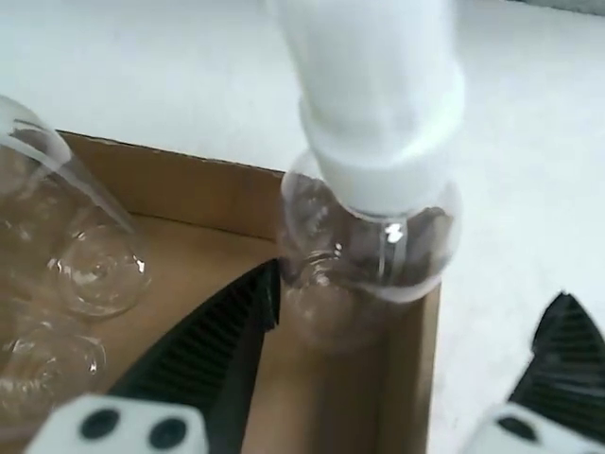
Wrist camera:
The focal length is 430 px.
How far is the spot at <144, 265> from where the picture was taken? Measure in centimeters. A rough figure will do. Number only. 19
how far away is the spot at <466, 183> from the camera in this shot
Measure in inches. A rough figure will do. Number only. 8
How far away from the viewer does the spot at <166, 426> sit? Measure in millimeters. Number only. 73
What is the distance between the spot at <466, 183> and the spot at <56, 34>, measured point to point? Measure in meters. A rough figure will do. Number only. 0.24
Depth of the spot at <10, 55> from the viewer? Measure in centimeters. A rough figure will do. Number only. 24
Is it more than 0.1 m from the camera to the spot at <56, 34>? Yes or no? Yes
